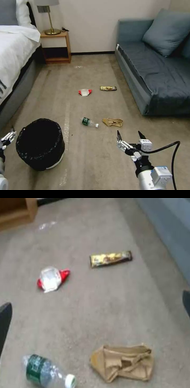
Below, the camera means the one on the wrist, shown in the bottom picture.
The longest visible dimension of the crumpled brown paper near x=122, y=361 is 17.8 centimeters.
The distance between the camera and the crumpled brown paper near x=122, y=361 comes out to 59.9 centimeters.
